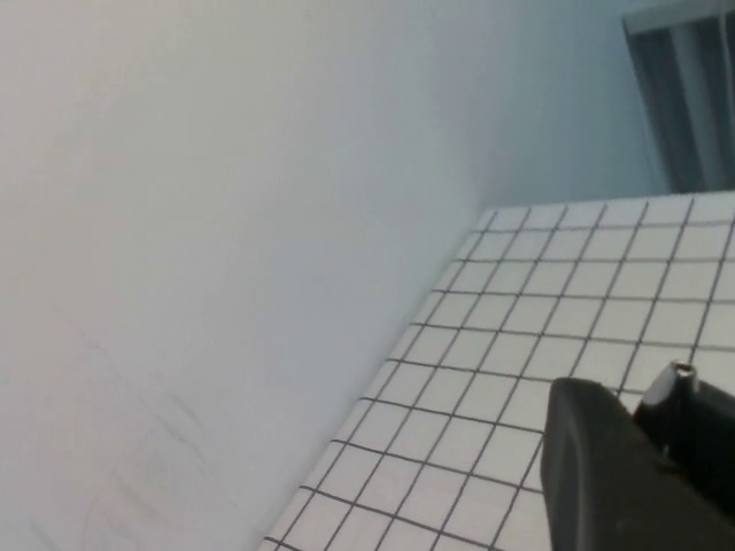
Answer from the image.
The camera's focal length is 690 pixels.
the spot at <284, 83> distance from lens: 51.1cm.
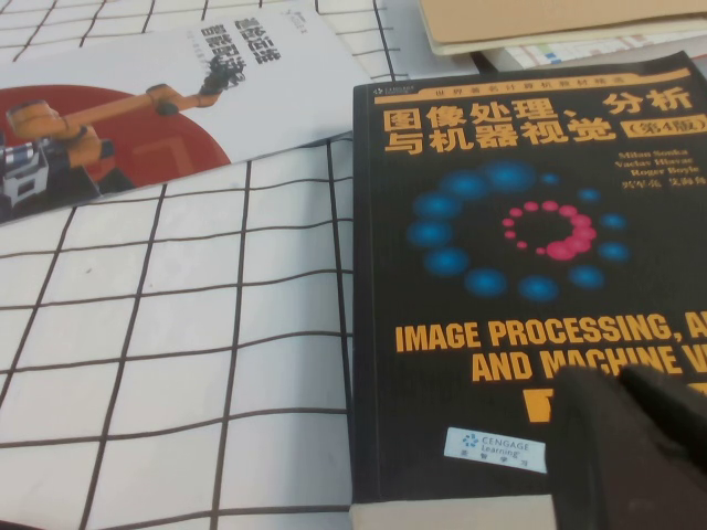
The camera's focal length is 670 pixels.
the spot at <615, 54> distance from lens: 42.5cm.
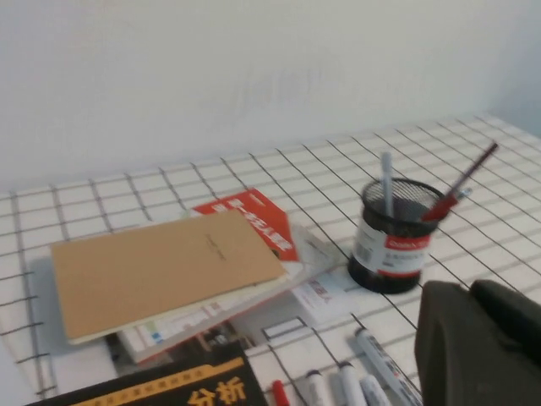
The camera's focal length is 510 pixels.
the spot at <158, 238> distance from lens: 55.0cm.
